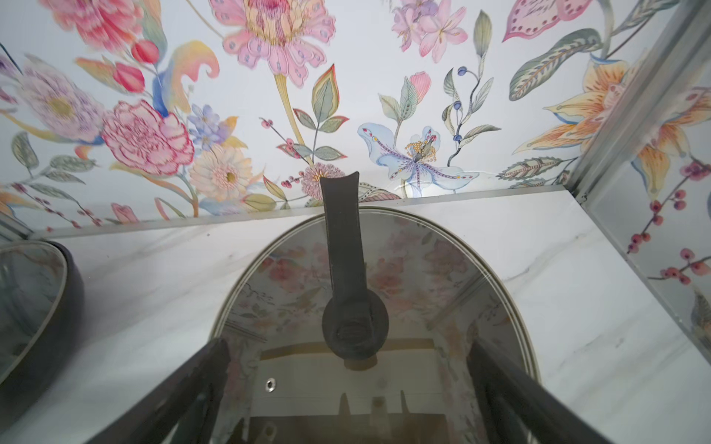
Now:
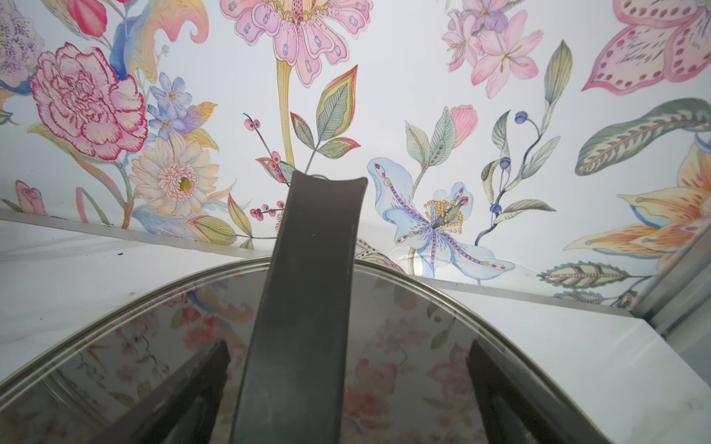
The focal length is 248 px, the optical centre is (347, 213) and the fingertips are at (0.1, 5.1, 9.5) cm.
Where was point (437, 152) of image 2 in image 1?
[406, 109]
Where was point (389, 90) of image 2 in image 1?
[361, 75]
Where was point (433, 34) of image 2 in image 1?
[384, 29]
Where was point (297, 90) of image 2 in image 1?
[294, 91]
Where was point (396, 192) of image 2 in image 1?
[383, 144]
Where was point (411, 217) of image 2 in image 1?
[397, 158]
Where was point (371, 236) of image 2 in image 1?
[372, 178]
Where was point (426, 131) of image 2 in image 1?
[395, 97]
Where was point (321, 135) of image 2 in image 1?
[319, 118]
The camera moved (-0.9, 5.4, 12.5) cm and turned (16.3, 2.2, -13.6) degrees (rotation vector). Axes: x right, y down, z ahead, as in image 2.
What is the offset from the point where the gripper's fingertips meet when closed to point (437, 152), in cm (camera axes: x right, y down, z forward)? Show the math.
Same point in image 1: (406, 109)
Lens distortion: small, but non-square pixels can throw off triangulation
Depth ≈ 29.2 cm
Right of the camera ≈ 10.6 cm
Down from the camera ≈ -6.7 cm
From the fingertips = (right, down, depth) - fingertips = (10.6, -6.7, 29.2) - (0.1, 5.1, 9.5) = (10.5, -11.8, 19.7) cm
Is that point where the fingertips would close? no
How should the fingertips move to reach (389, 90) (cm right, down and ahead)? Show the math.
Same point in image 1: (361, 75)
Lens distortion: small
Without the rotation = (361, 75) rotated by (-16.3, -2.2, 13.6) degrees = (371, 162)
Parallax in y = 162 - 90 = 72 px
Pixels from centre = 162 - 213 = -51 px
Depth = (focal length * move down - pixels from centre * move ahead) / parallax = (248 * 5.4 - (-51) * 12.5) / 72 = (1339.2 - (-637.5)) / 72 = 1976.7 / 72 = 27.5 cm
Right of the camera ≈ 4.6 cm
Down from the camera ≈ -12.7 cm
From the fingertips = (right, down, depth) - fingertips = (4.6, -12.7, 27.5) - (0.1, 5.1, 9.5) = (4.5, -17.8, 18.0) cm
Is that point where the fingertips would close? no
